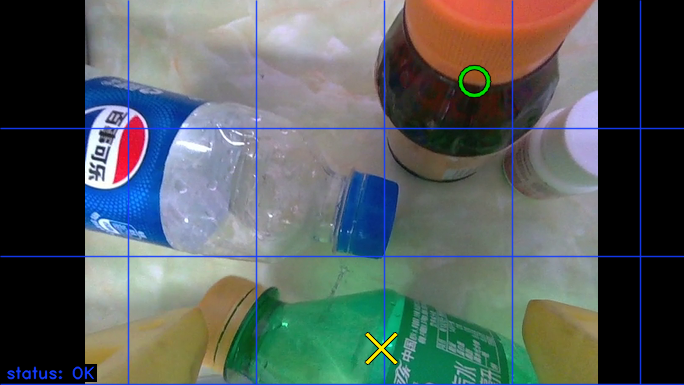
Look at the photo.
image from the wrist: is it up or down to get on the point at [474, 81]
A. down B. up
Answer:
B
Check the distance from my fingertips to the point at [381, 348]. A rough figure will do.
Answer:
1 centimeter
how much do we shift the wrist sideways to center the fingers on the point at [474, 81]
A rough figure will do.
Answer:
2 centimeters to the right
